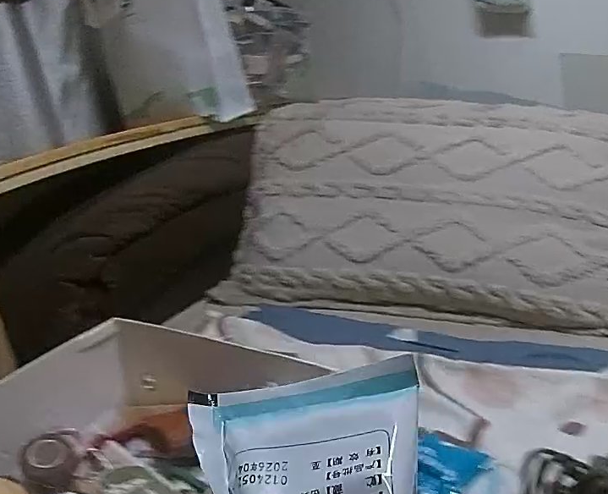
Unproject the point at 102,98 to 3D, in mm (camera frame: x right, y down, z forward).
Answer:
(-428, -346, 1059)

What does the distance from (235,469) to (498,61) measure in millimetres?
1234

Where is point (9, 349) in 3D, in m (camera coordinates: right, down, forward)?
(-0.400, 0.115, 0.621)

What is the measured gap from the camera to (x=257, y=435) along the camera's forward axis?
0.127m

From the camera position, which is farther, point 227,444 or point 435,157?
point 435,157

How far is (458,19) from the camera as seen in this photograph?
115.7 cm

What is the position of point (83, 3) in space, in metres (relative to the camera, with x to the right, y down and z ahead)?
(-0.476, -0.575, 1.010)

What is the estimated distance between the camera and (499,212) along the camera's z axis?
71.2 cm

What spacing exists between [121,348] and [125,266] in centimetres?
21.9

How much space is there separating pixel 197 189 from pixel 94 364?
411mm

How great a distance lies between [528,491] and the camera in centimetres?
31.6

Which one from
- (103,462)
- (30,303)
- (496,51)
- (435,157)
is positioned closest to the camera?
(103,462)

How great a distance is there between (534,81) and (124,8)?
878 millimetres

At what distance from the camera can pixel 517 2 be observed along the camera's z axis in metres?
0.990

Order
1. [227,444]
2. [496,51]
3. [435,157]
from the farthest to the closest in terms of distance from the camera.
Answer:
1. [496,51]
2. [435,157]
3. [227,444]

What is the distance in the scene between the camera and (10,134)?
0.918 m

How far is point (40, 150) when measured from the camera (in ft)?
3.166

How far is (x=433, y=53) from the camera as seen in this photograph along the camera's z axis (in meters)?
1.220

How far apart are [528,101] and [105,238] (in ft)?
3.149

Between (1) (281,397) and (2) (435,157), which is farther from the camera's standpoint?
(2) (435,157)

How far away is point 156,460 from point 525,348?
41.6cm

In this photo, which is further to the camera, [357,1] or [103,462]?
[357,1]

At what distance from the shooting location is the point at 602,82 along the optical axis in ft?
3.343
